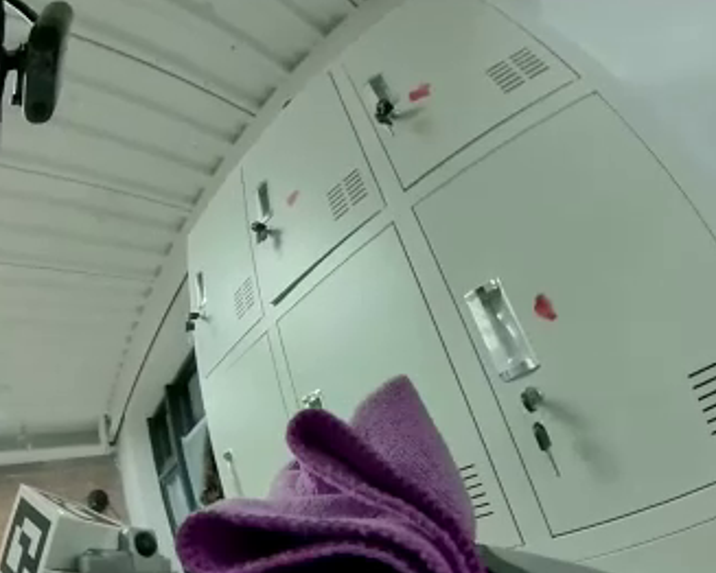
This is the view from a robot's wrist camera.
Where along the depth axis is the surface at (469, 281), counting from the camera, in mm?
360 millimeters.
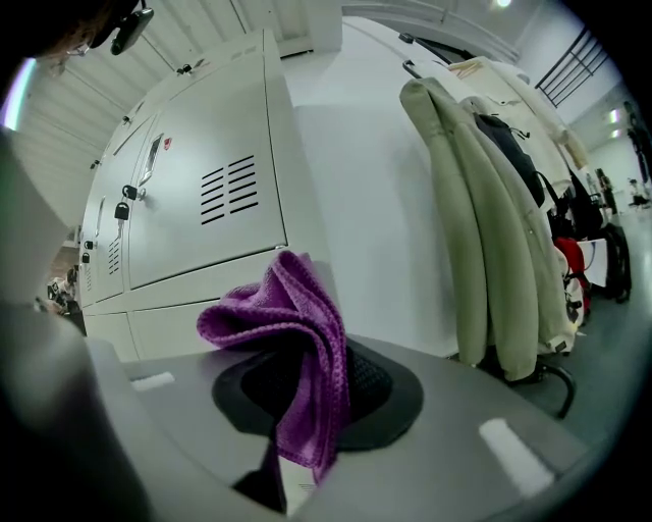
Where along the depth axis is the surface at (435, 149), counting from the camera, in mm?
351 millimeters.
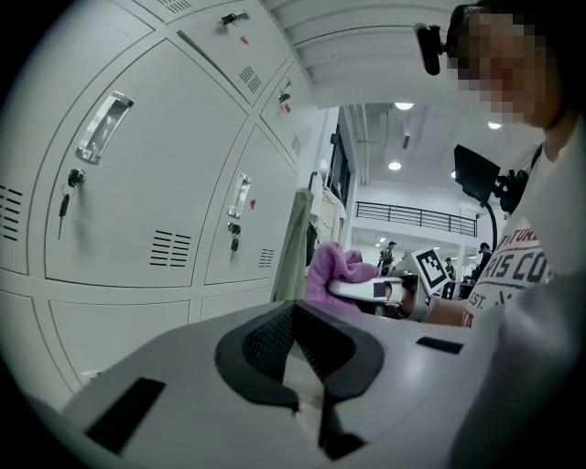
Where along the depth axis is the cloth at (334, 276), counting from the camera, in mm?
160 millimeters.
